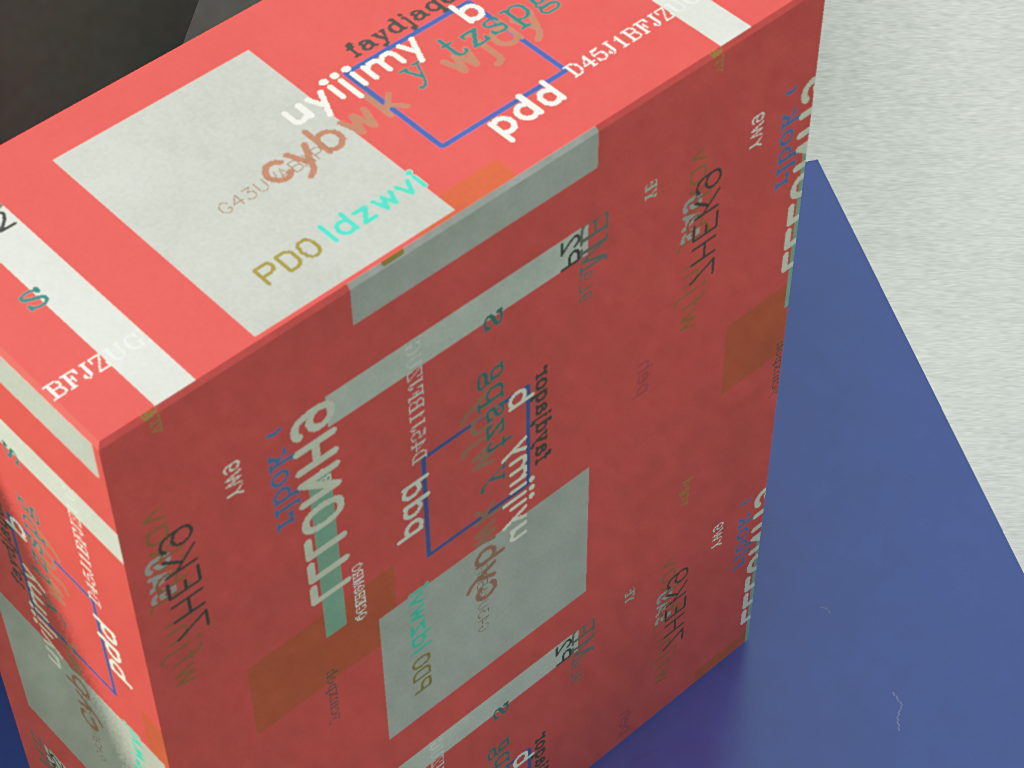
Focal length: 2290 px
What is the distance between the camera and the spot at (649,394)? Tell me briefly.
Somewhere near 17.3 inches.
From this vantage point, how far off is the spot at (602,513)? Tell me briefly.
Depth: 17.9 inches.
How far back from the lens is the spot at (374,745)? Tell me briefly.
17.4 inches from the camera.
What's the spatial distance between the spot at (82,287) and the spot at (1021,271)? Answer in a sentence.
It comes to 65.0 inches.
I'd like the distance from the camera to the spot at (1021,271). Tell me briefly.
About 75.7 inches.
